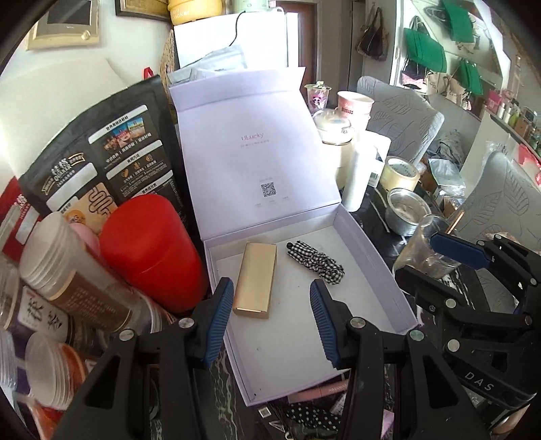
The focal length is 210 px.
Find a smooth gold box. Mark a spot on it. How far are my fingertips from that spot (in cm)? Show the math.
Where the fingertips would meet: at (269, 283), depth ≈ 13.1 cm
Smooth gold box: at (254, 284), depth ≈ 25.6 cm
Ahead = object depth - fingertip depth = 25.6 - 13.1 = 12.5 cm
Right of the fingertips ≈ -1.9 cm
Down from the fingertips ≈ 3.5 cm
Distance = √(ahead² + right² + down²) = √(12.5² + (-1.9)² + 3.5²) = 13.1 cm
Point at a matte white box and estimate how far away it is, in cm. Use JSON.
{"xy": [277, 356], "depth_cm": 23.0}
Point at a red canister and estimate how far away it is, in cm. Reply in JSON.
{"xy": [145, 242], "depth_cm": 17.3}
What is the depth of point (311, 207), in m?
0.310
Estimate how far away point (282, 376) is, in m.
0.212
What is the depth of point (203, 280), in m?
0.270
